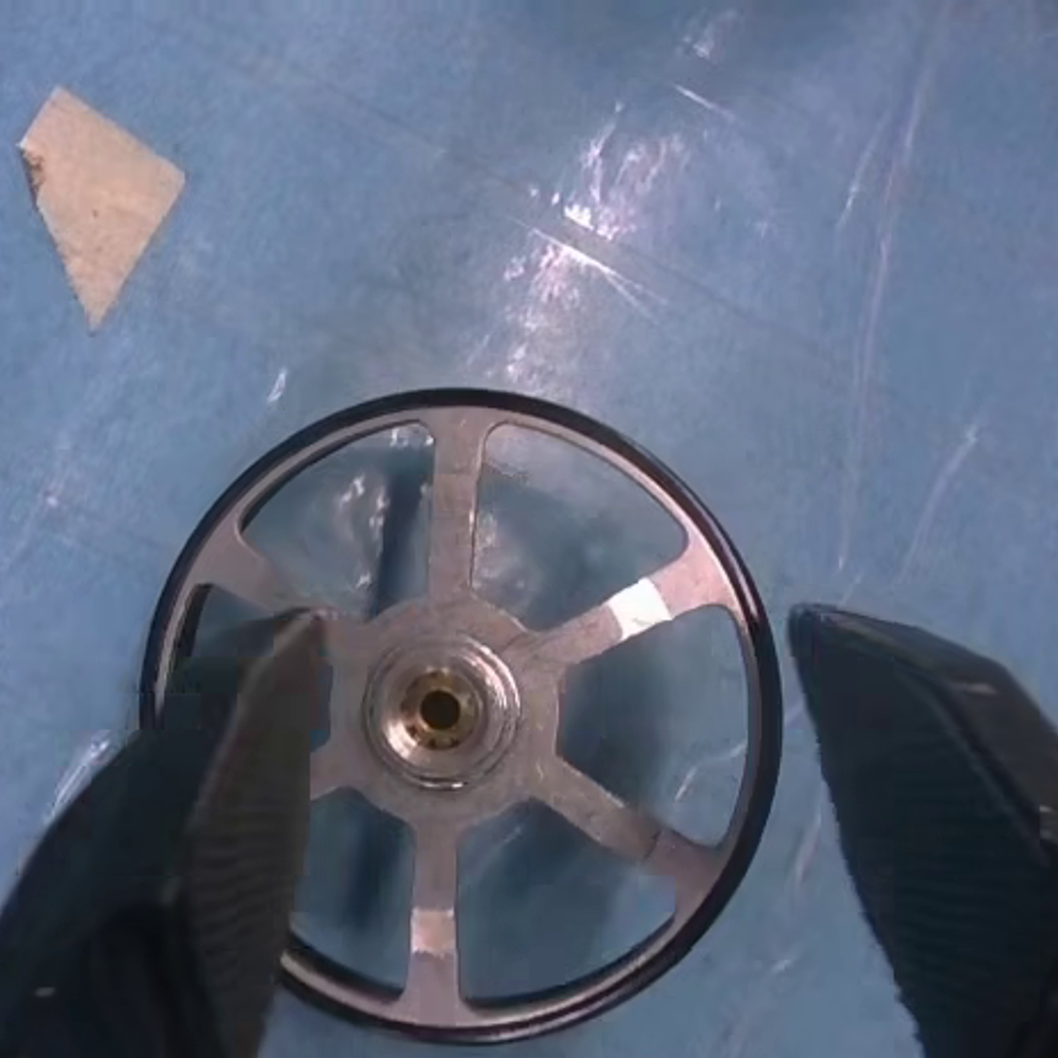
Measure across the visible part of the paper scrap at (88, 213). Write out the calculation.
True size ≈ 2.2 cm
Edge pixels: (28, 172), (144, 252)
Size in pixels = √((144 - 28)² + (252 - 172)²) = 141 px
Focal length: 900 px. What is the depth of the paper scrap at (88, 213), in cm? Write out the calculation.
Distance = focal length · true size / size in pixels = 900 · 2.2 / 141 = 14.0 cm
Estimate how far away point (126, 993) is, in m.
0.06
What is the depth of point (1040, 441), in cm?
16.1
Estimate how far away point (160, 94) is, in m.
0.14
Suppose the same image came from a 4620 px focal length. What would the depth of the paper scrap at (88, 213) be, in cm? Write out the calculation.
Distance = focal length · true size / size in pixels = 4620 · 2.2 / 141 = 72.1 cm
